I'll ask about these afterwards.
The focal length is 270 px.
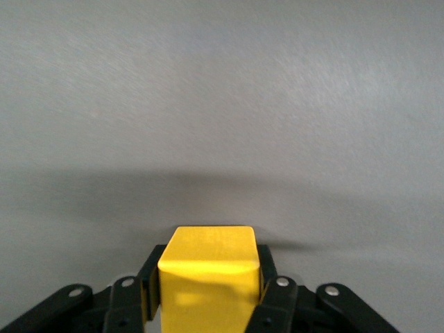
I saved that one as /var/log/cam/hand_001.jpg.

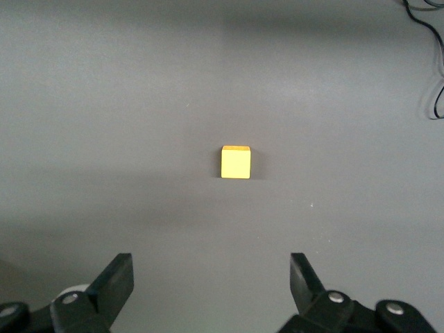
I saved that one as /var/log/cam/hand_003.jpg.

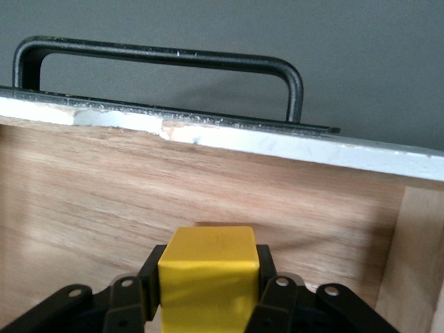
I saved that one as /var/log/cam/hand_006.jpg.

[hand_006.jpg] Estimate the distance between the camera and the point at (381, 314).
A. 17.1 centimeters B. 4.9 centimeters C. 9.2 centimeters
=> A
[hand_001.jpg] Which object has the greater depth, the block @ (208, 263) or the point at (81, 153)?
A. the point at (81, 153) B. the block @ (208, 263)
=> A
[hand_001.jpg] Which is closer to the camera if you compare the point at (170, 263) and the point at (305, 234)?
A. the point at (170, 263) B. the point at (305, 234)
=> A
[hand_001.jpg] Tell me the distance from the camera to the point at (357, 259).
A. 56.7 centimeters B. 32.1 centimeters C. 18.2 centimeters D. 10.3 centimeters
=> C
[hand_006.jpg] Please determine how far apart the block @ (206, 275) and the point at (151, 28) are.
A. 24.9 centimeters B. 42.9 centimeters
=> A
